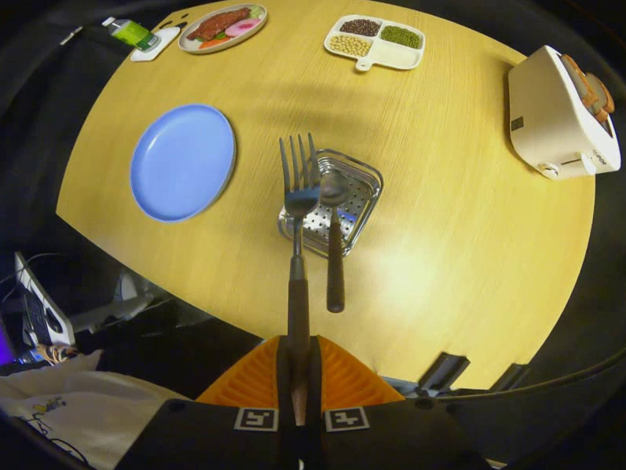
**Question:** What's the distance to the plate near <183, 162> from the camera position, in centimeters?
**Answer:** 34.6

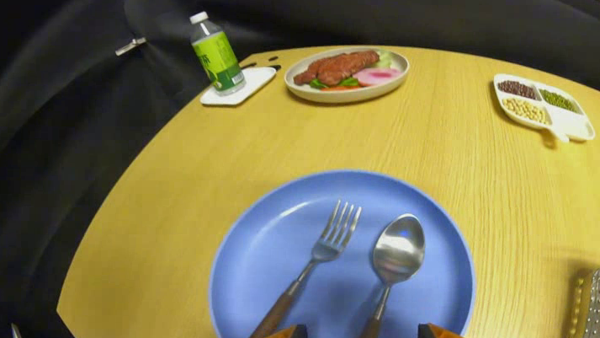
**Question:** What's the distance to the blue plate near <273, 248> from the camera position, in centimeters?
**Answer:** 22.2

